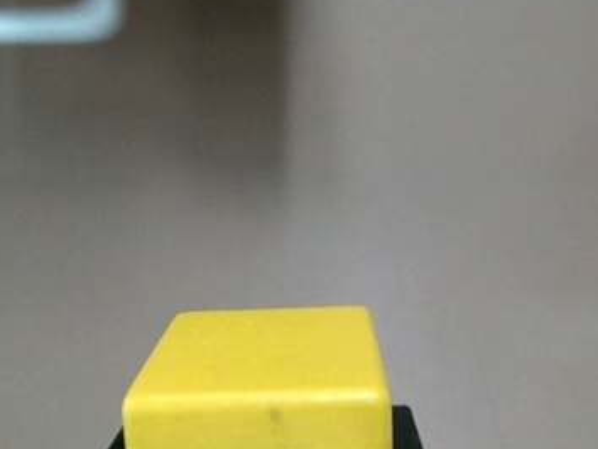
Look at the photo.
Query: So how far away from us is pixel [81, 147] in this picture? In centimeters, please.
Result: 41.4 cm
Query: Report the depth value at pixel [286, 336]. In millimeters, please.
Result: 148 mm
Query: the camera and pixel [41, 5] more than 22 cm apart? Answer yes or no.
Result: yes
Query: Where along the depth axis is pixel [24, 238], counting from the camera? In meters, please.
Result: 0.418 m
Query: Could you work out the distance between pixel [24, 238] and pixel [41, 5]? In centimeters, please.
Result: 14.8 cm
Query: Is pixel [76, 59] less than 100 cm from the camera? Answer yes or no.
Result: yes
